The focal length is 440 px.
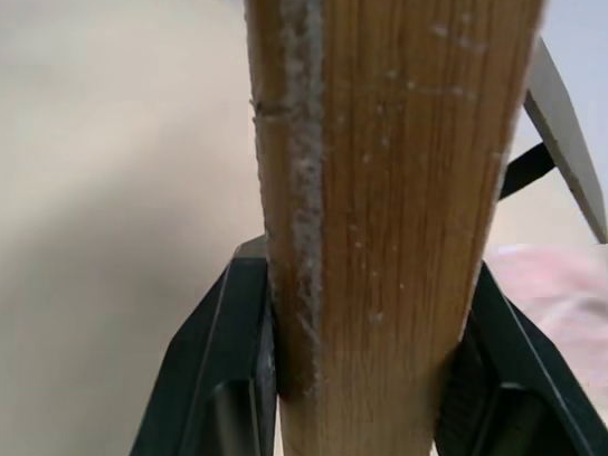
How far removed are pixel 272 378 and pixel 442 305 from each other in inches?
1.11

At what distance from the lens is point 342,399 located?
0.070m

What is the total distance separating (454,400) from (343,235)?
0.110ft

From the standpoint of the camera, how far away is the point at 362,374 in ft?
0.221

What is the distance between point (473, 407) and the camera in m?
0.062

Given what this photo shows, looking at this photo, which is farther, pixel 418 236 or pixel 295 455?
pixel 295 455

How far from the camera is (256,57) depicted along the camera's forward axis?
52 millimetres

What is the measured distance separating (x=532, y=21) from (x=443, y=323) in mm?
40

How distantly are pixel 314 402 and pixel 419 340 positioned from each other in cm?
2.1

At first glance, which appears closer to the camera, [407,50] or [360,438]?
[407,50]

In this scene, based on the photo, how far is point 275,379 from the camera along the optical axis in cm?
7.3

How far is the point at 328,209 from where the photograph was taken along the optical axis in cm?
5.6

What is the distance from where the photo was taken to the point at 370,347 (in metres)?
0.064

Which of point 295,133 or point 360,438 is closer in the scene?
point 295,133

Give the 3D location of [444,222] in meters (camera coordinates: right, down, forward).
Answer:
(0.018, -0.001, 0.057)

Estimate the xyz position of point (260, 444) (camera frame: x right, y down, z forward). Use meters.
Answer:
(-0.006, 0.032, 0.064)

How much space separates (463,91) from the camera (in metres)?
0.052

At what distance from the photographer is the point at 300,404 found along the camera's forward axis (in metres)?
0.073

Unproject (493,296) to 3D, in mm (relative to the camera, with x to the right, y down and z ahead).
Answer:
(30, 11, 70)

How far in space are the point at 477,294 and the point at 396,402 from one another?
22mm
